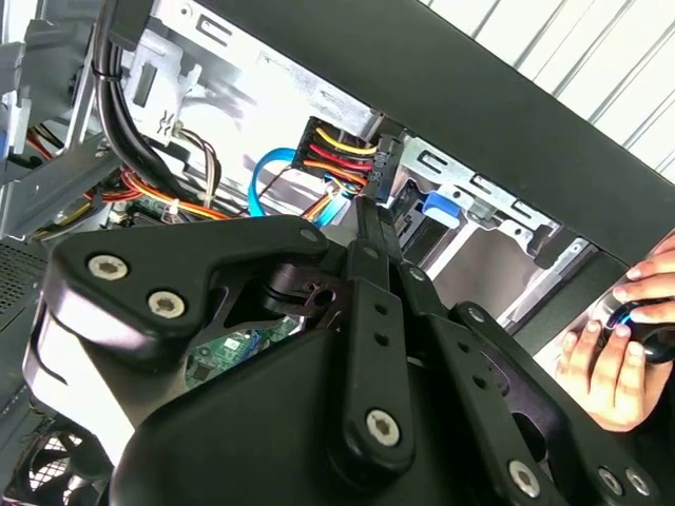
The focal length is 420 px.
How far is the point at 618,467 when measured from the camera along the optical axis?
0.282 ft

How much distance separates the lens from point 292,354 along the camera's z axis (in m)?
0.080

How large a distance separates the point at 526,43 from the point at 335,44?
8.77 inches

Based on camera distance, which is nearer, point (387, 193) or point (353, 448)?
point (353, 448)

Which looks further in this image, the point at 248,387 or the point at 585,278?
the point at 585,278

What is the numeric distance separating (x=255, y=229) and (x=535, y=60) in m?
0.289

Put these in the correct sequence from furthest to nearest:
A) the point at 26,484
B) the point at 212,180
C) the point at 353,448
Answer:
1. the point at 26,484
2. the point at 212,180
3. the point at 353,448

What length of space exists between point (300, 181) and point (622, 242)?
23.2 centimetres

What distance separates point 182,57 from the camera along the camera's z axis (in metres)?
0.243

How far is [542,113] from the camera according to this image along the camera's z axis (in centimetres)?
14.8

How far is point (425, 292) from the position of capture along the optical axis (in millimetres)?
121

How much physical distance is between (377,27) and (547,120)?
0.070 meters

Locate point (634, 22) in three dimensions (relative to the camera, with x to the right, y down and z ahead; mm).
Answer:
(208, -159, 288)

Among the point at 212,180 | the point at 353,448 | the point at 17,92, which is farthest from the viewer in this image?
the point at 212,180

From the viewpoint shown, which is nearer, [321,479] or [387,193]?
[321,479]

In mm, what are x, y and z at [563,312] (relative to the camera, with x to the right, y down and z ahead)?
(106, 29, 194)

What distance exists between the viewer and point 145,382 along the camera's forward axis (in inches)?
2.76

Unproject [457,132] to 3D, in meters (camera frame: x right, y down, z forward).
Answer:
(0.044, -0.043, 0.151)

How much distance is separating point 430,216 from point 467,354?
97 mm

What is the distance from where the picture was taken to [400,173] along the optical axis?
19.7 cm

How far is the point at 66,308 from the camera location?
6.9 centimetres

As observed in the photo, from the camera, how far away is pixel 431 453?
7.4cm

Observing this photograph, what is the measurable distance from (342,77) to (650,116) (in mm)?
305
